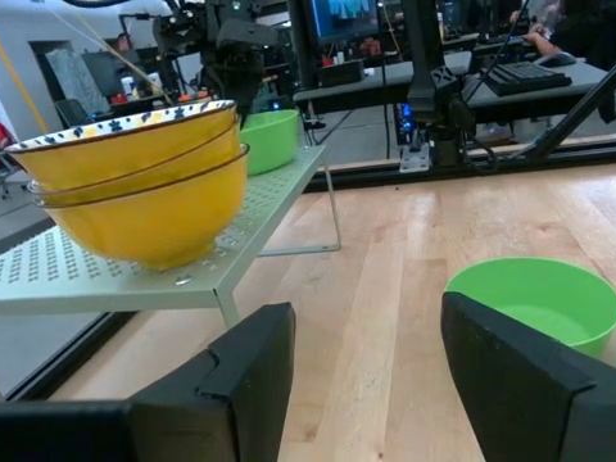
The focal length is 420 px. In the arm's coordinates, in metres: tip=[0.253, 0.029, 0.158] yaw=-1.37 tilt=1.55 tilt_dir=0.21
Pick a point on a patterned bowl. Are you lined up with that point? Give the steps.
Patterned bowl: pixel (81, 155)
Going straight down, the gripper lands: below the image
Gap right in the image ≈ -0.113 m
Gap up in the image ≈ 0.086 m
Image right, in the arm's axes = (cos(yaw), sin(yaw)) = (cos(-1.37), sin(-1.37)) = (0.199, -0.980)
Image up, in the arm's axes = (-sin(yaw), cos(yaw)) = (0.980, 0.199)
Move = gap right × image right + gap up × image up = -0.113 × (0.199, -0.980) + 0.086 × (0.980, 0.199) = (0.062, 0.128) m
New position = tip + move = (0.253, 0.029) + (0.062, 0.128) = (0.315, 0.157) m
Length of the move = √(0.062² + 0.128²) = 0.142 m
Lined up (within 0.02 m)? 0.142 ≥ 0.02, so no
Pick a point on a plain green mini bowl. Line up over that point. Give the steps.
Plain green mini bowl: pixel (557, 297)
Going straight down, the gripper lands: below the image
Gap right in the image ≈ 0.158 m
Gap up in the image ≈ 0.205 m
Image right, in the arm's axes = (cos(yaw), sin(yaw)) = (cos(-1.37), sin(-1.37)) = (0.199, -0.980)
Image up, in the arm's axes = (-sin(yaw), cos(yaw)) = (0.980, 0.199)
Move = gap right × image right + gap up × image up = 0.158 × (0.199, -0.980) + 0.205 × (0.980, 0.199) = (0.232, -0.114) m
New position = tip + move = (0.253, 0.029) + (0.232, -0.114) = (0.485, -0.085) m
Length of the move = √(0.232² + (-0.114)²) = 0.258 m
Lined up before moving (within 0.02 m)? 0.258 ≥ 0.02, so no
